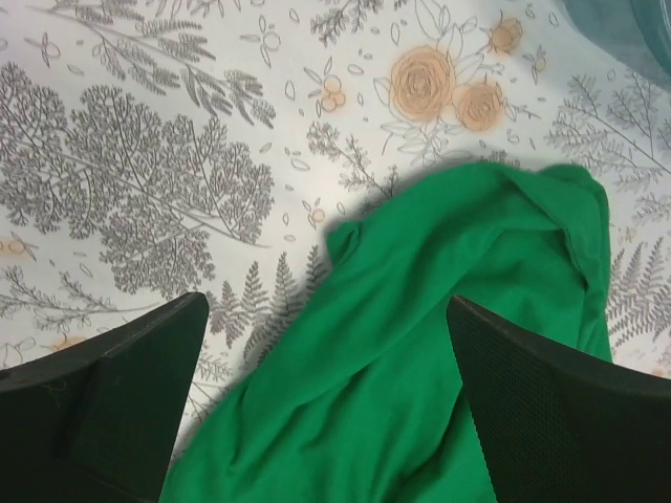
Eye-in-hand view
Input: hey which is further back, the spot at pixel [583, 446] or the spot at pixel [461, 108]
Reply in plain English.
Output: In this photo, of the spot at pixel [583, 446] and the spot at pixel [461, 108], the more distant one is the spot at pixel [461, 108].
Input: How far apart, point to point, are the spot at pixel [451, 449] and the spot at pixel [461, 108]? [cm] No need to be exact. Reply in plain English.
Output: The direct distance between the spot at pixel [451, 449] and the spot at pixel [461, 108] works out to 25 centimeters.
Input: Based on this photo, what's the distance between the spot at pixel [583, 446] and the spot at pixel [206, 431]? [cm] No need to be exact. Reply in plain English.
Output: As the crow flies, the spot at pixel [583, 446] to the spot at pixel [206, 431] is 25 centimeters.
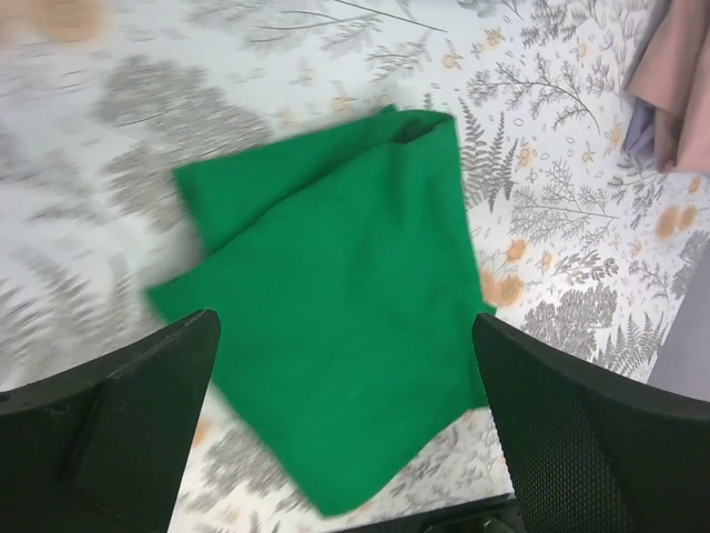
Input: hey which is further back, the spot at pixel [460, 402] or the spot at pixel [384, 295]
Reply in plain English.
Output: In this photo, of the spot at pixel [460, 402] and the spot at pixel [384, 295], the more distant one is the spot at pixel [460, 402].
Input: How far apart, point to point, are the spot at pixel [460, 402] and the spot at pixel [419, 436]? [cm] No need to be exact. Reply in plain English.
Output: The direct distance between the spot at pixel [460, 402] and the spot at pixel [419, 436] works out to 4 centimeters.
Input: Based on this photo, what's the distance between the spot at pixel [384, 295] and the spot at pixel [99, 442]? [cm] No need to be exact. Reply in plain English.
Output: As the crow flies, the spot at pixel [384, 295] to the spot at pixel [99, 442] is 23 centimeters.
